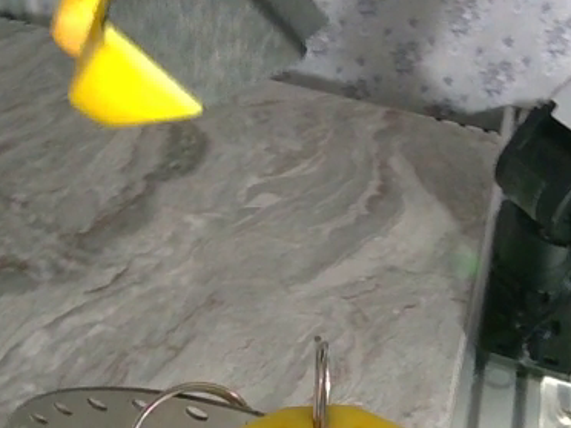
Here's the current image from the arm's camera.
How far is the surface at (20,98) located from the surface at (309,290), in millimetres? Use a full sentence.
As the crow flies, the surface at (20,98) to the surface at (309,290) is 424 mm.
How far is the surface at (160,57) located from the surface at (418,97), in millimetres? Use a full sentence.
As the crow flies, the surface at (160,57) to the surface at (418,97) is 667 mm.
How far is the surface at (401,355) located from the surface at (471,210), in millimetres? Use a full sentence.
As the crow flies, the surface at (401,355) to the surface at (471,210) is 197 mm.
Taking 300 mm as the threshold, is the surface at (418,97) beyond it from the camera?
yep
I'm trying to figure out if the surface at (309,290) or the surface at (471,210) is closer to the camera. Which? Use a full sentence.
In this photo, of the surface at (309,290) and the surface at (471,210), the one closer to the camera is the surface at (309,290).
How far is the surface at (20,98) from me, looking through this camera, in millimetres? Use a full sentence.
Along the camera's viewing axis, the surface at (20,98) is 688 mm out.
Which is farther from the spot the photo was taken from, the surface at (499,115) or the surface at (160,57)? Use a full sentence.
Of the pair the surface at (499,115) and the surface at (160,57), the one farther out is the surface at (499,115).
